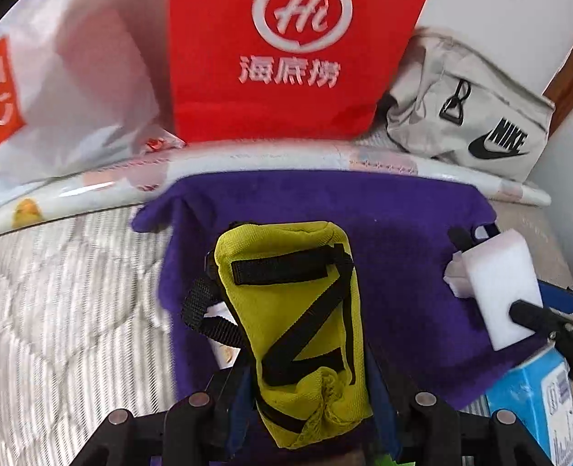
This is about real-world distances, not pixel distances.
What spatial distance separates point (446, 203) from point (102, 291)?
0.35 meters

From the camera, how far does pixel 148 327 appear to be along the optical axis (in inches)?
7.15

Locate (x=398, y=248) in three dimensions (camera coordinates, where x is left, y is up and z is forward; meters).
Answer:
(-0.105, -0.013, 0.249)

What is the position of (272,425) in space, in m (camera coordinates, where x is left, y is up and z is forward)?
(0.007, -0.075, 0.091)

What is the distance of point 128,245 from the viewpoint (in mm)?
216

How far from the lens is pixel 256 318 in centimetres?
10.4

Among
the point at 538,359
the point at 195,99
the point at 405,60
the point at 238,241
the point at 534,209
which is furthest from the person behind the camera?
the point at 534,209

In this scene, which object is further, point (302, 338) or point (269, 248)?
point (269, 248)

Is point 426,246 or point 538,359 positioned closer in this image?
point 538,359

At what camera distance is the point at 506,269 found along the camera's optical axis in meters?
0.14

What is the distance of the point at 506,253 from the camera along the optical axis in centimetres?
14.4

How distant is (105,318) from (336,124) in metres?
0.30

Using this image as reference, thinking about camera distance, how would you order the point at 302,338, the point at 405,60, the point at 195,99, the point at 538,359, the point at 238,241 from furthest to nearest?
1. the point at 405,60
2. the point at 195,99
3. the point at 538,359
4. the point at 238,241
5. the point at 302,338

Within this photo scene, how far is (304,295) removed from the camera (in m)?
0.12

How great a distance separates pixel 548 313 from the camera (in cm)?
12.0

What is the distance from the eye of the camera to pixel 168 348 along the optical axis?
0.578 feet

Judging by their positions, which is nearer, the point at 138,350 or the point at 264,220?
the point at 138,350

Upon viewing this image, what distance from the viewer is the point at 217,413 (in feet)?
0.22

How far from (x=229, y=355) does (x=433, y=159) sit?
30.4 cm

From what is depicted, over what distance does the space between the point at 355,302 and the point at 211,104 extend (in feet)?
0.80

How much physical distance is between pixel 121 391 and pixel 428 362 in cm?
23.9

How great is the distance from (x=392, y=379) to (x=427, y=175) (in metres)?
0.26

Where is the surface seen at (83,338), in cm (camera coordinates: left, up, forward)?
(16.2, -7.3, 16.5)
